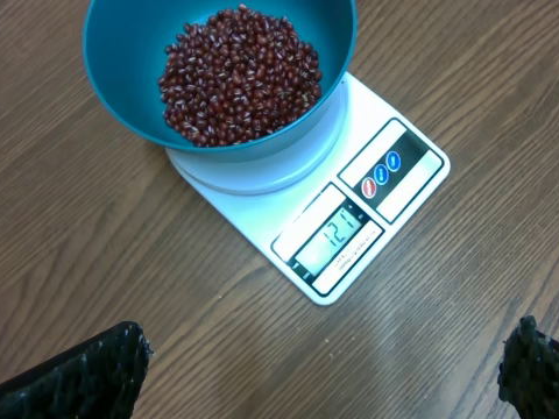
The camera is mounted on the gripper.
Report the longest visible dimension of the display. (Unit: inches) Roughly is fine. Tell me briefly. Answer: My estimate is 2 inches.
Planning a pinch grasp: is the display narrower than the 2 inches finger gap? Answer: Yep.
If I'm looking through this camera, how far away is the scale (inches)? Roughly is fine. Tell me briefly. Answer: About 11 inches from the camera.
